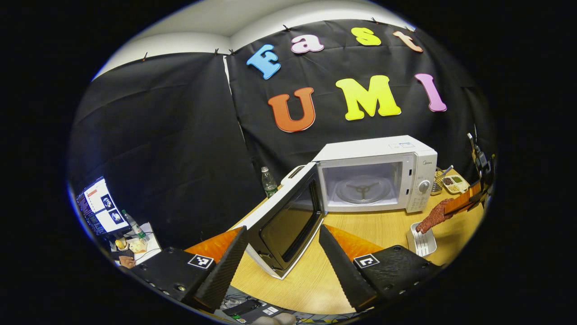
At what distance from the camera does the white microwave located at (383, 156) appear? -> The distance between the lens and the white microwave located at (383, 156) is 335 mm.
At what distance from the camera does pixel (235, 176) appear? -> The distance between the lens and pixel (235, 176) is 900 mm.
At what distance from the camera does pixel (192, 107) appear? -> The distance between the lens and pixel (192, 107) is 699 mm.
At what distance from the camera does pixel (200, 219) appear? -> The distance between the lens and pixel (200, 219) is 758 mm.
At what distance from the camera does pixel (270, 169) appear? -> The distance between the lens and pixel (270, 169) is 975 mm.
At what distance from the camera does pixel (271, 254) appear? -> The distance between the lens and pixel (271, 254) is 225 mm.
